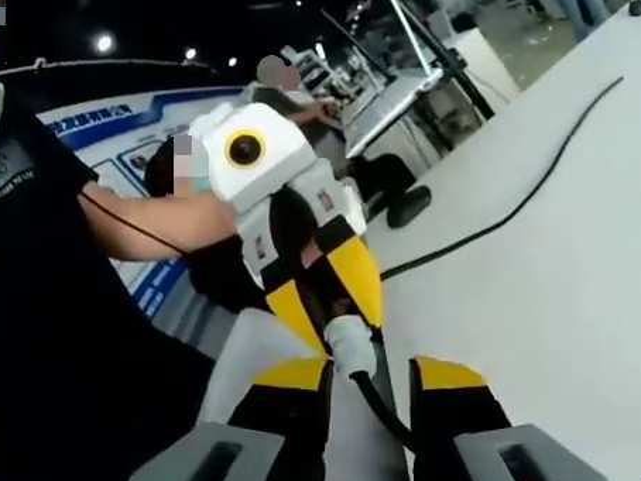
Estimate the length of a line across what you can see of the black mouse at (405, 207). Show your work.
Physical size ≈ 9.7 cm
Edges: (388, 223), (428, 188)
Size in pixels = √((428 − 388)² + (223 − 188)²) = 53 px
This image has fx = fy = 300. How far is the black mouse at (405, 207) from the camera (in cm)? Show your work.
Distance from the camera = focal length × physical size / size in pixels = 300 × 9.7 / 53 = 54.9 cm
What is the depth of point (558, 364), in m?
0.183
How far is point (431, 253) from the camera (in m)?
0.419
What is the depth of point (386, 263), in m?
0.491
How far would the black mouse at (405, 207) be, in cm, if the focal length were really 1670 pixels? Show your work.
Distance from the camera = focal length × physical size / size in pixels = 1670 × 9.7 / 53 = 305.6 cm
